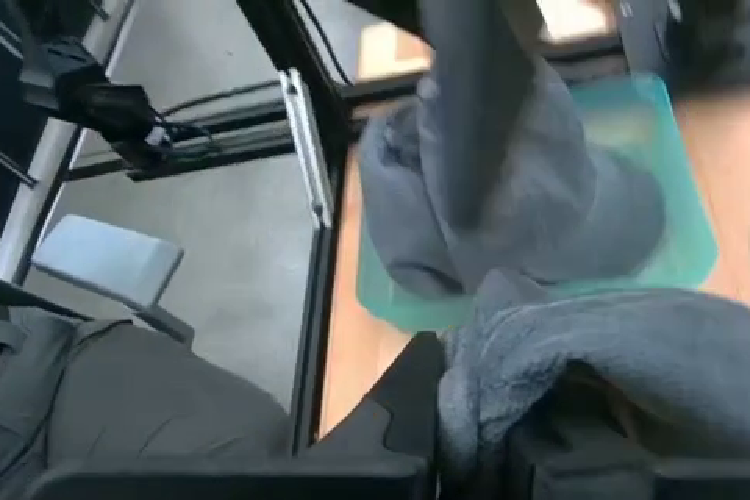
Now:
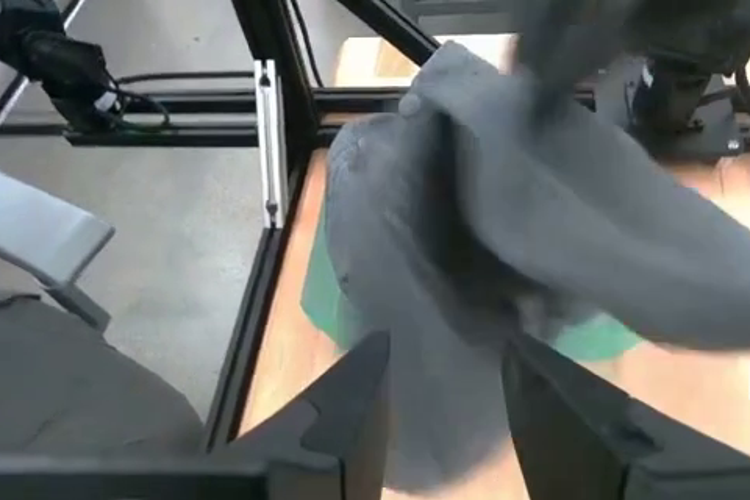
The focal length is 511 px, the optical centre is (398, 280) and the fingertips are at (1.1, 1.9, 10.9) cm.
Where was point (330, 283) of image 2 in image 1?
[380, 274]
